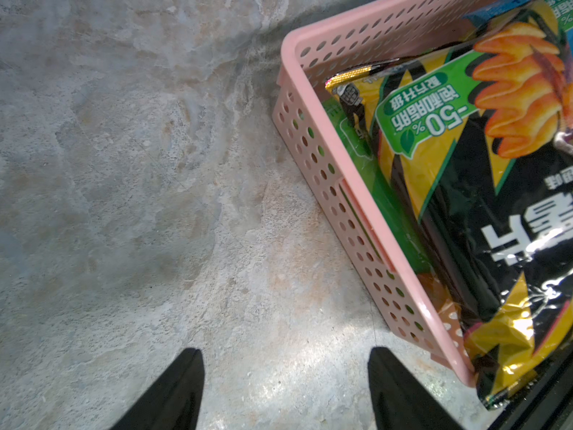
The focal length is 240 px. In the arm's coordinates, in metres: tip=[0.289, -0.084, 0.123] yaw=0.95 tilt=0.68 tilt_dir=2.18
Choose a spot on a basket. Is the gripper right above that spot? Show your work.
Basket: at (387, 29)
Spot straight below the gripper: (249, 309)
Offset right in the image: about 0.108 m
Offset up in the image: about 0.225 m
Image right, in the arm's axes = (cos(yaw), sin(yaw)) = (cos(0.95), sin(0.95)) = (0.582, 0.813)
Image up, in the arm's axes = (-sin(yaw), cos(yaw)) = (-0.813, 0.582)
Move = offset right * image right + offset up * image up = 0.108 * (0.582, 0.813) + 0.225 * (-0.813, 0.582) = (-0.120, 0.219) m
Target = tip + move = (0.289, -0.084) + (-0.120, 0.219) = (0.169, 0.135) m
Length of the move = sqrt((-0.120)^2 + 0.219^2) = 0.250 m
Lined up (within 0.02 m)? 0.250 >= 0.02, so no
